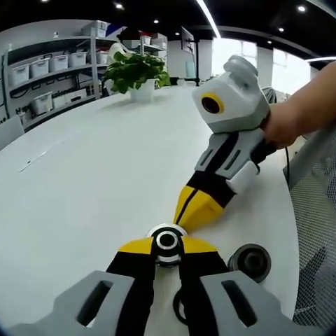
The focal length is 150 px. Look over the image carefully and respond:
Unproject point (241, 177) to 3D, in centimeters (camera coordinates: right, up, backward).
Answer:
(6.6, -0.8, -12.2)

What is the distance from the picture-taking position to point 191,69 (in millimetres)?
1702

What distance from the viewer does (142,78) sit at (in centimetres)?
63.9

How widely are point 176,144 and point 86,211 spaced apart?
21.9 centimetres

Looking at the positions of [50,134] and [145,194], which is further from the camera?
[50,134]

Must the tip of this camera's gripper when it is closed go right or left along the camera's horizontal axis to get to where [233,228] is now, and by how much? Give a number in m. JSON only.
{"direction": "right", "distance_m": 0.067}

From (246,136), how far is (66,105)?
93.07 inches

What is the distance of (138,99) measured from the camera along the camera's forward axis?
0.738 meters

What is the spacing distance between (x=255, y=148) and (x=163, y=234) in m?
0.121

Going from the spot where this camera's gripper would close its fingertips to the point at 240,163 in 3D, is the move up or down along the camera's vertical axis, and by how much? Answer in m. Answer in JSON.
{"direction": "up", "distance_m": 0.065}

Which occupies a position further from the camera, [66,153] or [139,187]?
[66,153]

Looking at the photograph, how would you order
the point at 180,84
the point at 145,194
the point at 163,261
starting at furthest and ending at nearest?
1. the point at 180,84
2. the point at 145,194
3. the point at 163,261

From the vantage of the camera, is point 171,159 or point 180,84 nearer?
point 171,159

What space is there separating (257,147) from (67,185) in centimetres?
27.8

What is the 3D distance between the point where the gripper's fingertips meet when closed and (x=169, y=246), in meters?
0.013

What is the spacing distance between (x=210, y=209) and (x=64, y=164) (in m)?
0.303

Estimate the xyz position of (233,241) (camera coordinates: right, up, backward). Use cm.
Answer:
(7.0, -7.9, -13.5)

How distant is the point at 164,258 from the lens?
0.113 metres

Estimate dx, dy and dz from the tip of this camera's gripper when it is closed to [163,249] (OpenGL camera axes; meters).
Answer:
(-0.012, -0.011, -0.003)

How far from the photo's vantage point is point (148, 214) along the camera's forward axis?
0.170m

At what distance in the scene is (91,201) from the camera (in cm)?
18.6

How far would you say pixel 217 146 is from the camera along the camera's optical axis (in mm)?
173

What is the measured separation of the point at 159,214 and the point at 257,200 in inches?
5.41

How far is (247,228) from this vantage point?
14.5 centimetres

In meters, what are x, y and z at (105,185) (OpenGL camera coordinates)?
(-0.095, -0.027, -0.212)

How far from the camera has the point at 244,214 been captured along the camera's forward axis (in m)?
0.163

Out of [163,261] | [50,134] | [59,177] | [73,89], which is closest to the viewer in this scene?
[163,261]
